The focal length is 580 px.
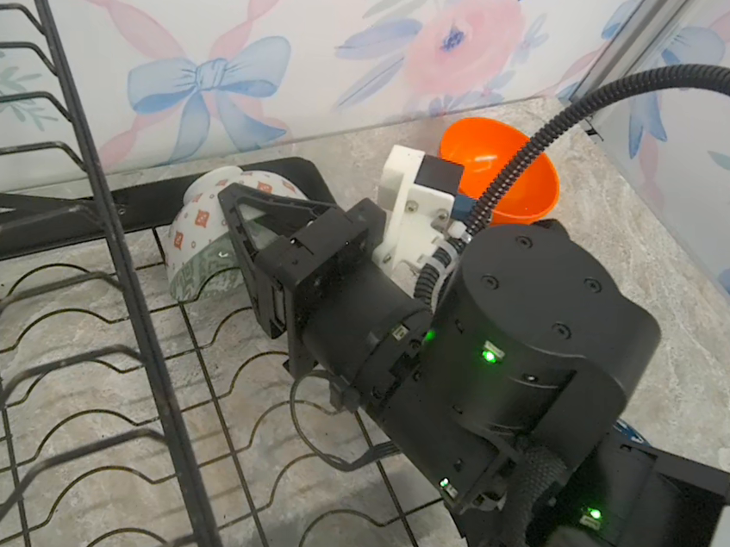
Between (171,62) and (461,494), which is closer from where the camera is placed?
(461,494)

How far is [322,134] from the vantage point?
1.914 ft

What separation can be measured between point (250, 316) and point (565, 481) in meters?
0.246

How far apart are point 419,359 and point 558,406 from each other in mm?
56

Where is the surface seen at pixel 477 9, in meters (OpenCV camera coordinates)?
(0.103, -0.238, 0.568)

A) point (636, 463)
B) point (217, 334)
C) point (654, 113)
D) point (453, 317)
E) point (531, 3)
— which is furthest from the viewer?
point (654, 113)

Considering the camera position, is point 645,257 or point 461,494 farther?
point 645,257

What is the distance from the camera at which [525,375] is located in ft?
0.708

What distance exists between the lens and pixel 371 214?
0.299 metres

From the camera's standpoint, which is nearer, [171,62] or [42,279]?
[42,279]

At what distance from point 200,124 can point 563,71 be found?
45.8 centimetres

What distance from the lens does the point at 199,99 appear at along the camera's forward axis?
18.81 inches

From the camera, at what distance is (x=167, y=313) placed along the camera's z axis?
15.73 inches

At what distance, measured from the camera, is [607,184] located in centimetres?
67.9

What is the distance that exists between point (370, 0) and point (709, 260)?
0.491 meters

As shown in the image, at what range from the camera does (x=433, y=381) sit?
244 millimetres

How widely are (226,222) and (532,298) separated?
19.6 centimetres

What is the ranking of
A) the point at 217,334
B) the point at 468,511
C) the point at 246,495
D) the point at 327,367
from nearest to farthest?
the point at 468,511, the point at 327,367, the point at 246,495, the point at 217,334

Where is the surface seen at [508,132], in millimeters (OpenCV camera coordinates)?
(133, -129, 583)

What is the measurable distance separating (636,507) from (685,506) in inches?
0.73

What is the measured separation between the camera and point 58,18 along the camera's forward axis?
0.355 metres

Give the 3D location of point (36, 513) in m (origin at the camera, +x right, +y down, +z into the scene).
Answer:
(-0.190, 0.130, 0.314)

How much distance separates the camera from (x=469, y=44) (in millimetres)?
602
